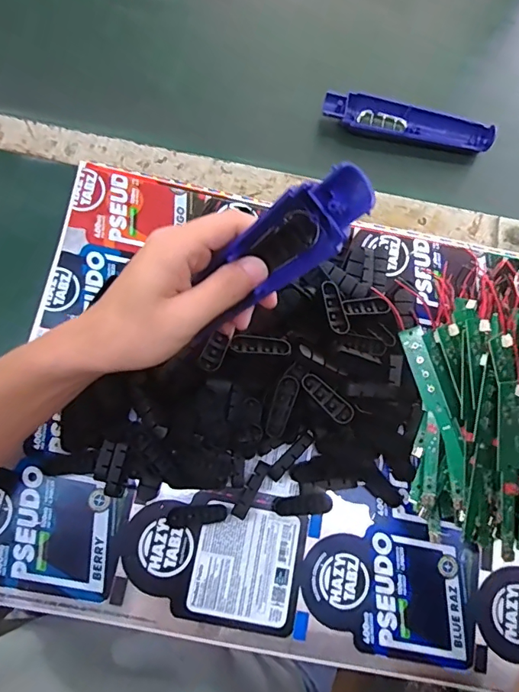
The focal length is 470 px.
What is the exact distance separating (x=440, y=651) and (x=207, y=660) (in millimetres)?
230

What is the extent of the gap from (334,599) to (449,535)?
10.9 cm

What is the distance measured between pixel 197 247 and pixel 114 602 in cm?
28.5

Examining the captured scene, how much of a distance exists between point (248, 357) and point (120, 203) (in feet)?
0.642

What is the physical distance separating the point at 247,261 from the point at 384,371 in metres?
0.177

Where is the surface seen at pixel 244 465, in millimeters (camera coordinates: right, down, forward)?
(-13, 101, 392)

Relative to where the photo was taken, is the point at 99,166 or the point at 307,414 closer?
the point at 307,414

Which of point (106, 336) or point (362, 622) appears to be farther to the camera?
point (362, 622)

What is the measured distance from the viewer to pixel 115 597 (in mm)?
365

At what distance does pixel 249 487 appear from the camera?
0.380 metres

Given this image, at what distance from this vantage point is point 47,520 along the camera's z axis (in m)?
0.372

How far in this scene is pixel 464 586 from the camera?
382 mm

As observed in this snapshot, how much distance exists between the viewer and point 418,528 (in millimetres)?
391

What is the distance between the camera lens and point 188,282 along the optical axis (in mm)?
273

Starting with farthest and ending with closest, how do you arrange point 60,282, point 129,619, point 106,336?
point 60,282
point 129,619
point 106,336

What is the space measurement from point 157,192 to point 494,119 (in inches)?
14.84

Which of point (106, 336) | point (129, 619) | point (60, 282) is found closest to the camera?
point (106, 336)

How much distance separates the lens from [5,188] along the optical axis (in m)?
0.439

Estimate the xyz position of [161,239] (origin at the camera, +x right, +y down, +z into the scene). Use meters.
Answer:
(-0.056, -0.061, 0.265)

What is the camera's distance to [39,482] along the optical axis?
0.380m

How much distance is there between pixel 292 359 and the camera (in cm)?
37.4

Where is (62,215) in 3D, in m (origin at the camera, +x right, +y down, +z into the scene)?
(-0.181, -0.119, 0.427)

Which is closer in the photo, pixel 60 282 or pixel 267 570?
pixel 267 570
